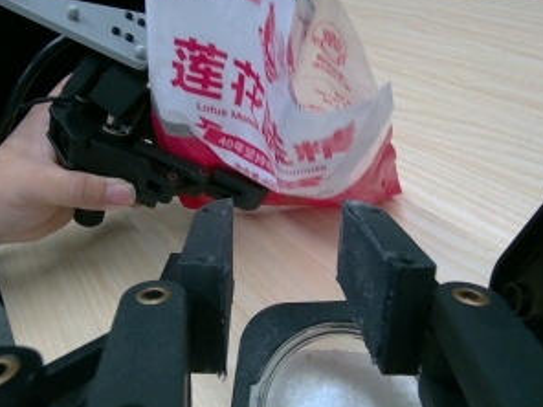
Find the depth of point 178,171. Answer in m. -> Roughly 0.225 m
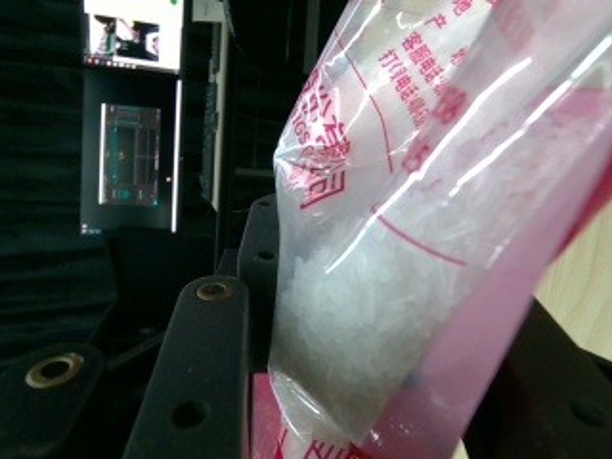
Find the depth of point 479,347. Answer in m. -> Roughly 0.059 m
